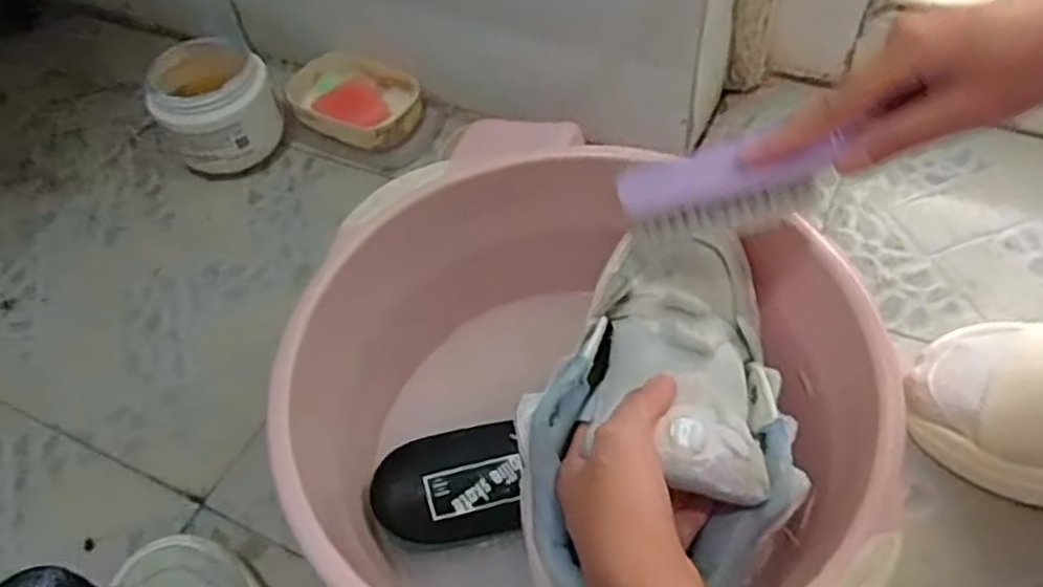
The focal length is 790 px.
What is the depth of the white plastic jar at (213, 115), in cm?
68.3
